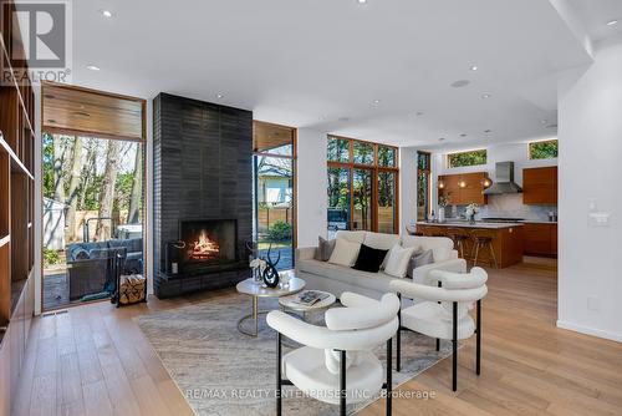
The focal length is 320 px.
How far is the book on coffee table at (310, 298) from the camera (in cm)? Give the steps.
Edge pixels: (295, 296), (324, 299)
Physical size ≈ 28.7 cm
Size in pixels = √((324 - 295)² + (299 - 296)²) = 29 px
Depth = focal length · physical size / size in pixels = 320 · 28.7 / 29 = 316.7 cm
